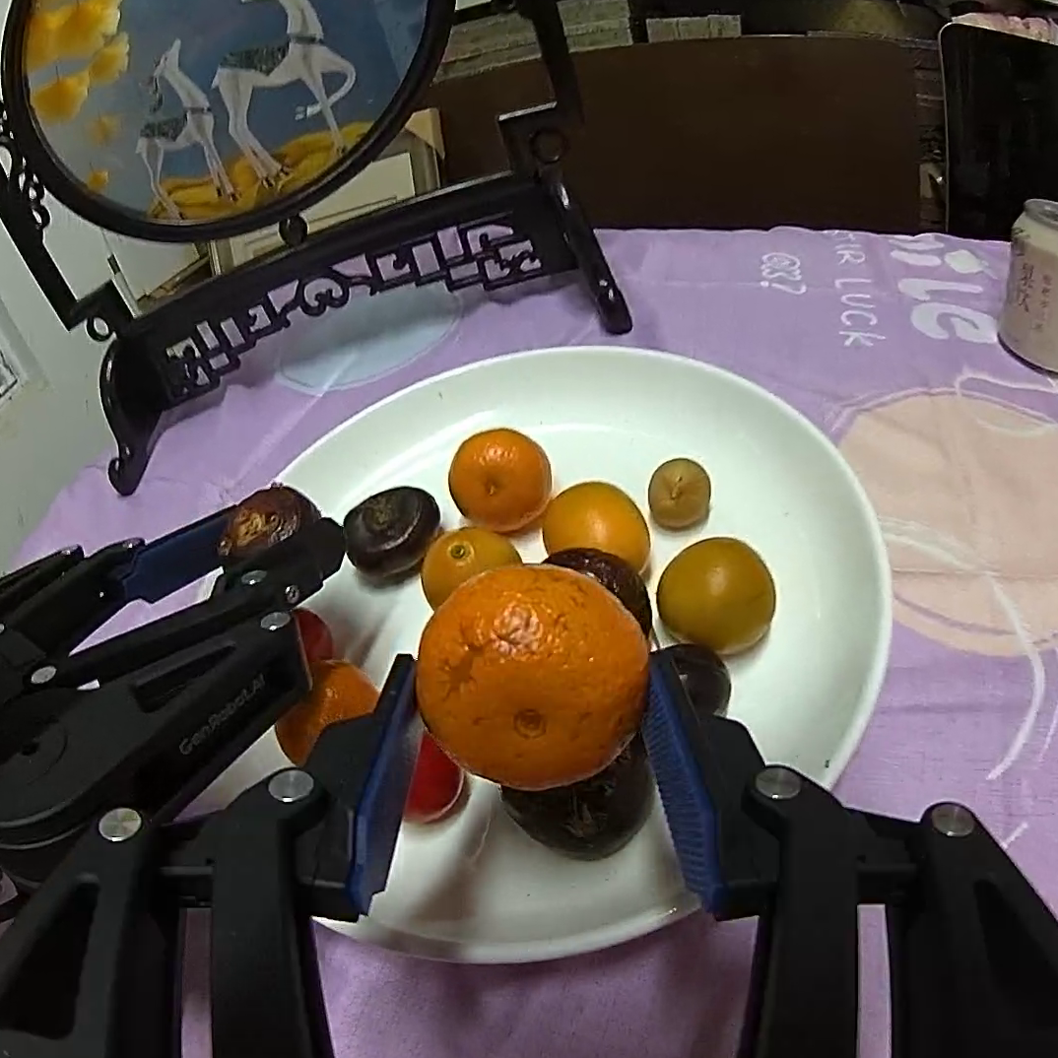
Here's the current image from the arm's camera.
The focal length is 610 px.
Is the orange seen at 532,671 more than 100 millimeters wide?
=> No
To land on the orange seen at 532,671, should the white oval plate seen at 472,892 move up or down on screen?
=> Up
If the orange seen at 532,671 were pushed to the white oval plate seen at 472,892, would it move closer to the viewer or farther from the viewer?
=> Farther
